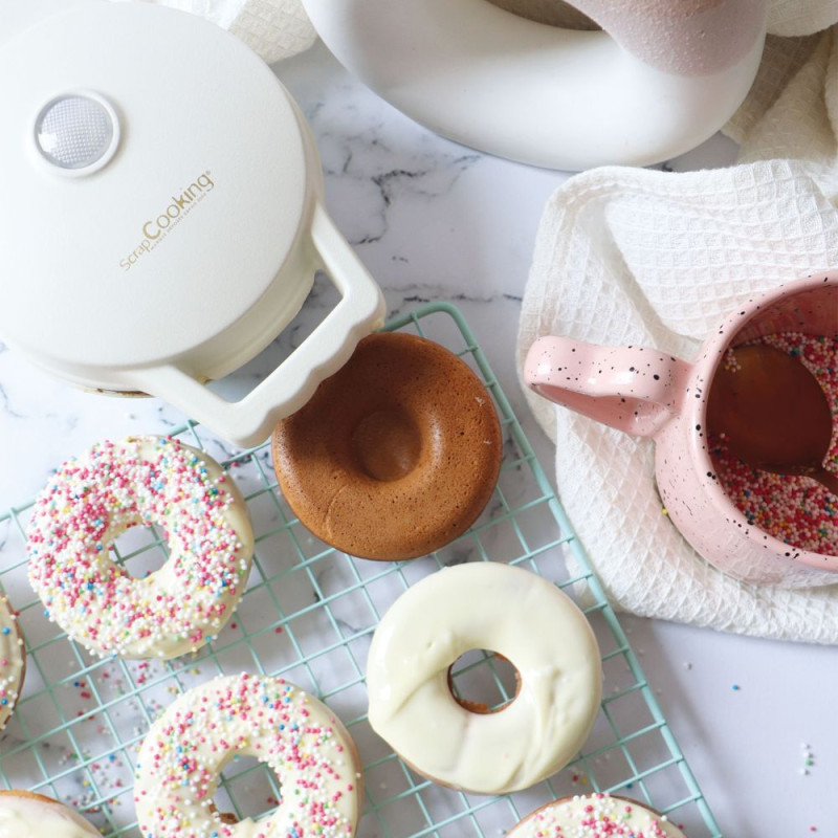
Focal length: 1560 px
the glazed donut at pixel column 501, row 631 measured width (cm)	9
